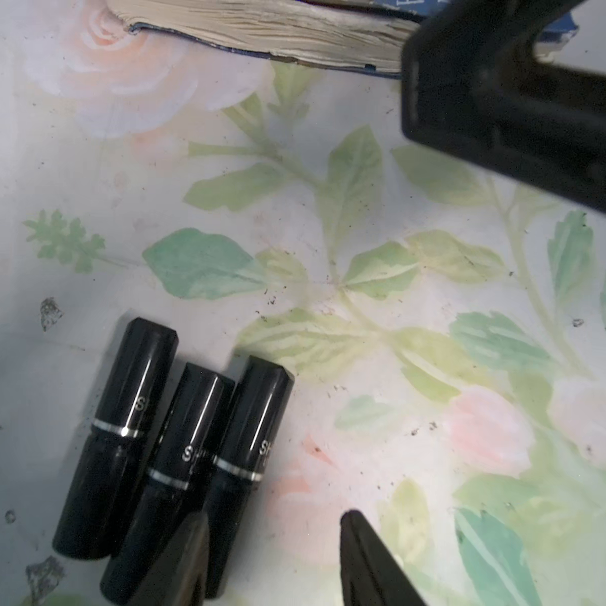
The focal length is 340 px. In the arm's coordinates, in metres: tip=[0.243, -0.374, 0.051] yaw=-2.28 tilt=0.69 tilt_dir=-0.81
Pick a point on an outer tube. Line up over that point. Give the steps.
Outer tube: pixel (254, 451)
Where the gripper would land: (265, 485)
Offset right in the image ≈ -0.005 m
Offset up in the image ≈ 0.015 m
Image right, in the arm's axes = (cos(yaw), sin(yaw)) = (cos(-2.28), sin(-2.28)) = (-0.651, -0.759)
Image up, in the arm's axes = (-sin(yaw), cos(yaw)) = (0.759, -0.651)
Move = offset right · image right + offset up · image up = -0.005 · (-0.651, -0.759) + 0.015 · (0.759, -0.651) = (0.015, -0.006) m
Goal = tip + move = (0.243, -0.374) + (0.015, -0.006) = (0.258, -0.380) m
Distance to move = √(0.015² + (-0.006)²) = 0.016 m
Lined up before the move (within 0.02 m)? 0.016 < 0.02, so yes
